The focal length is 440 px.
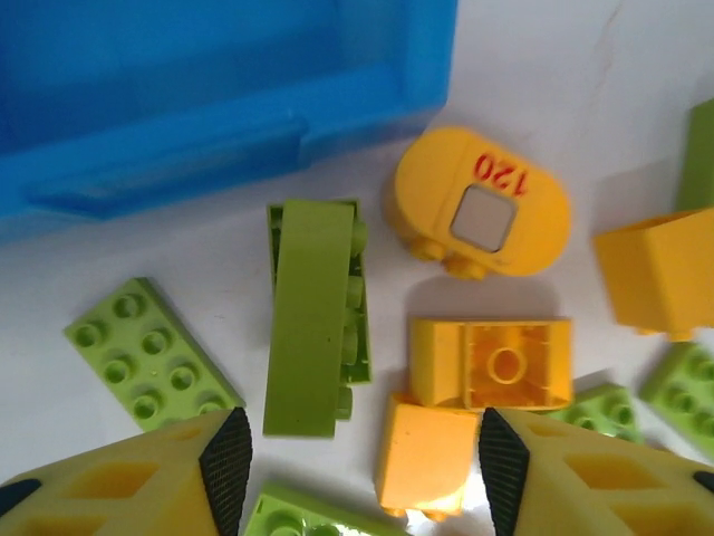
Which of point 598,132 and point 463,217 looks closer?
point 463,217

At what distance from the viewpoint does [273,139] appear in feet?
0.41

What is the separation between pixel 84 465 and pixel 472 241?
11.9 centimetres

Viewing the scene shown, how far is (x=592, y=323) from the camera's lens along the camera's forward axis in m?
0.18

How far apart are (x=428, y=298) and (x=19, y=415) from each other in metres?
0.16

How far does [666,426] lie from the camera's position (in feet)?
0.60

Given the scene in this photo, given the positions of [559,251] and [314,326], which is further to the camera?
[559,251]

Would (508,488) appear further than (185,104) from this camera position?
No

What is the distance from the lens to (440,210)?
0.14 metres

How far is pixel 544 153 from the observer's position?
7.11 inches

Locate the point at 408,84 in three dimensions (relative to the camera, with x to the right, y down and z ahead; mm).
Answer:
(14, -49, 117)

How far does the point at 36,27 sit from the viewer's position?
0.16 m

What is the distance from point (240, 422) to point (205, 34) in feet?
0.48

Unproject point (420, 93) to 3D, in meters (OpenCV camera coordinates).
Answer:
(0.017, -0.047, 0.118)

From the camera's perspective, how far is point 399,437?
159 mm

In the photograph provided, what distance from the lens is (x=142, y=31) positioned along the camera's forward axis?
16.3cm

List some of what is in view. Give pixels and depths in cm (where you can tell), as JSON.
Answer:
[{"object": "blue bin", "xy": [224, 101]}, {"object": "orange-yellow arch brick", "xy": [492, 363], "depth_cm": 15.7}, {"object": "rounded orange-yellow brick", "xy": [480, 207], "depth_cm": 14.6}, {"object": "lime green brick", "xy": [311, 317], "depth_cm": 11.8}]

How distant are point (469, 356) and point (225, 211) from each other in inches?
4.15
